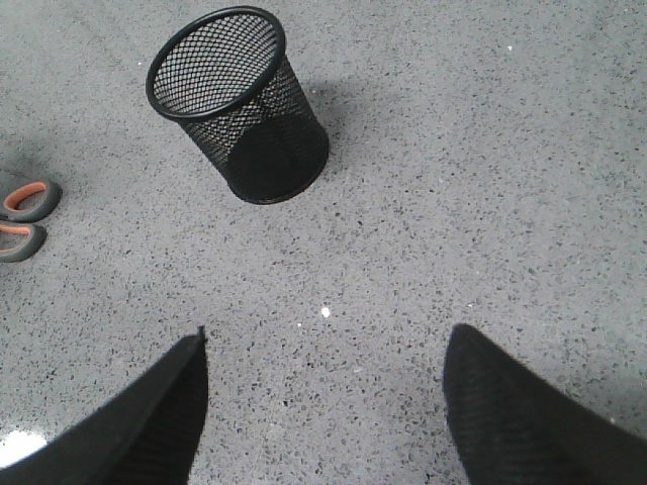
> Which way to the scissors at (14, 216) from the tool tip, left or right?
The scissors at (14, 216)? left.
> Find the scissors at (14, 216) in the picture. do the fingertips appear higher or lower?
In the picture, the fingertips appear lower than the scissors at (14, 216).
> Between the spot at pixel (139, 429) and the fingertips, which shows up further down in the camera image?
The spot at pixel (139, 429) is further down in the camera image.
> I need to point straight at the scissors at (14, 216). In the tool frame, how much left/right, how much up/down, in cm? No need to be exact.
Go 26 centimetres left and 6 centimetres down.
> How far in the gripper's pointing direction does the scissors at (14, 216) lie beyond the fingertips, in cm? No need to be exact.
30 centimetres more.
